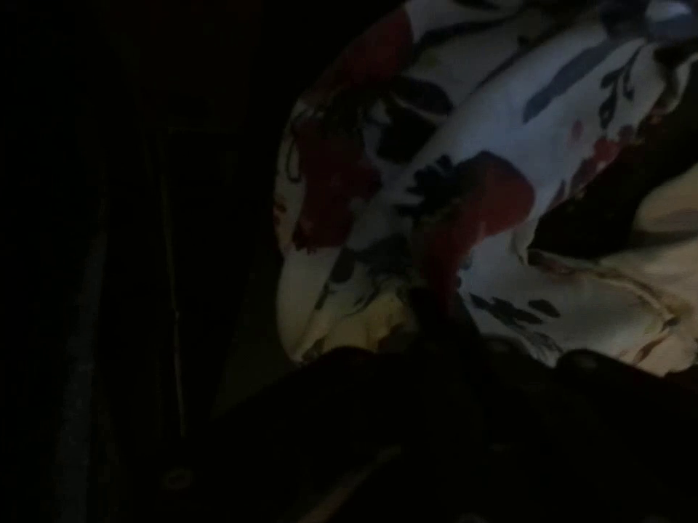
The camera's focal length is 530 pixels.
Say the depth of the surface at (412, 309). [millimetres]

156 millimetres

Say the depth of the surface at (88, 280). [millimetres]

229 millimetres

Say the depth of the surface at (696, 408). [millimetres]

107 millimetres

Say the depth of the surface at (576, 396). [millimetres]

103 millimetres

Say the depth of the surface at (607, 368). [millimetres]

119 millimetres

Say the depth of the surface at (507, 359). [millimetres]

123 millimetres

